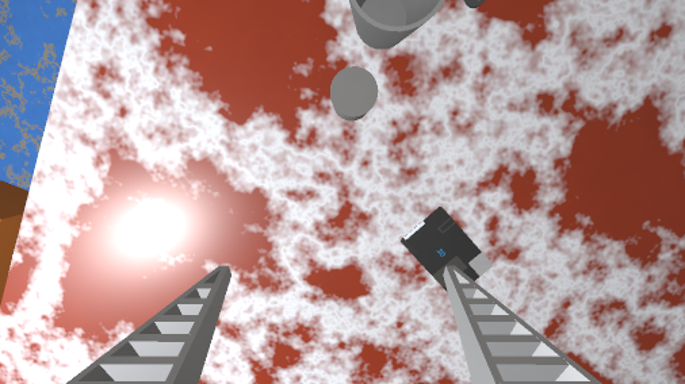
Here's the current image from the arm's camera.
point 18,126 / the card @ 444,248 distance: 141.5 centimeters
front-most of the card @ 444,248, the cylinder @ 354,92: the cylinder
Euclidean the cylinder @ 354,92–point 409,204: 13.0 centimeters
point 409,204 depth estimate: 30.9 centimeters
